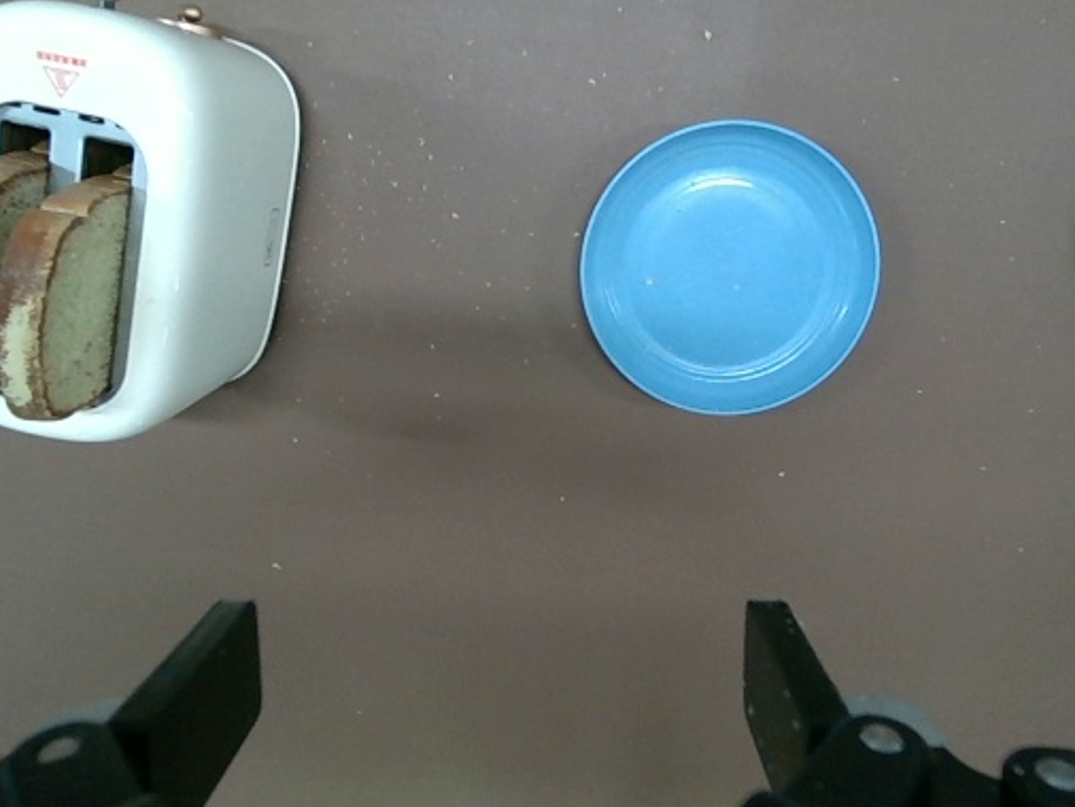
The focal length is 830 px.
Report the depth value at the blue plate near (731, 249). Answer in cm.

56.2 cm

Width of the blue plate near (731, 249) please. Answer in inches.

7.8 in

